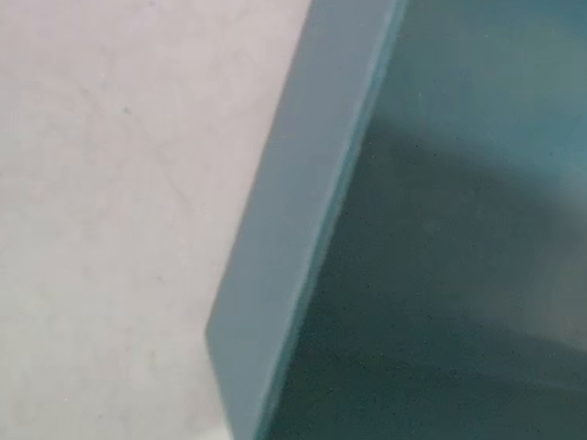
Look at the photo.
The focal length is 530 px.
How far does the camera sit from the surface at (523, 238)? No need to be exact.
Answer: 0.12 metres.
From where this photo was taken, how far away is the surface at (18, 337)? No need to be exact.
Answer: 0.11 metres.
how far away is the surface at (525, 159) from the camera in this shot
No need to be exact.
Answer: 0.12 metres.
